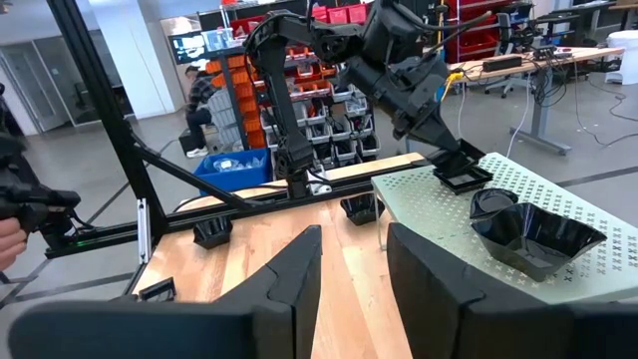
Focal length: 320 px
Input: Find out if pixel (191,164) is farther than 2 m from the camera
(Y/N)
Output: Y
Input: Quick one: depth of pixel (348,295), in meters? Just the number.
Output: 0.524
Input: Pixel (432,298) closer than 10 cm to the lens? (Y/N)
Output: Y
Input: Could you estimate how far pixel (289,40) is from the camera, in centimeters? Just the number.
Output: 66.7
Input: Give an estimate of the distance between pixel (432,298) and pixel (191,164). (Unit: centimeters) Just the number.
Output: 351.2
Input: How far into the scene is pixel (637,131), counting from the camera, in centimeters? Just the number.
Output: 263.9
